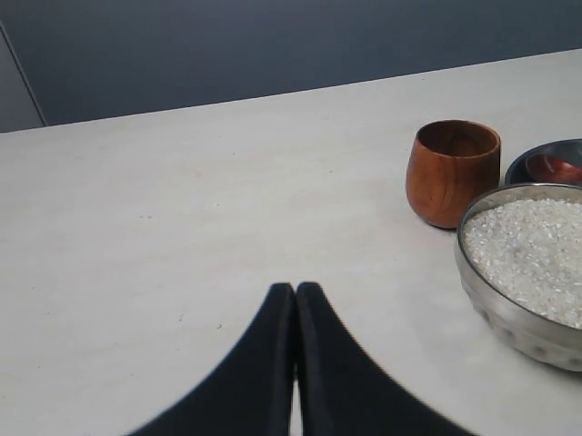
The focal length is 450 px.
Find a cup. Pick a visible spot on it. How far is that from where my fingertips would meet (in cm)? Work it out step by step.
Where the fingertips would meet: pixel (296, 317), depth: about 12.0 cm
Cup: pixel (459, 161), depth: about 34.7 cm
Forward = object depth - fingertip depth = 34.7 - 12.0 = 22.7 cm
Right of the fingertips: about 12.9 cm
Down from the fingertips: about -6.0 cm
Straight-line distance = sqrt(forward^2 + right^2 + down^2) = sqrt(22.7^2 + 12.9^2 + (-6.0)^2) = 26.8 cm
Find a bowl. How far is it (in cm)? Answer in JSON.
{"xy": [552, 342], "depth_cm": 24.0}
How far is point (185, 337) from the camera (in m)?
0.323
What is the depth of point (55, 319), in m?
0.348
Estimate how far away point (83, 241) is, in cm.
42.4
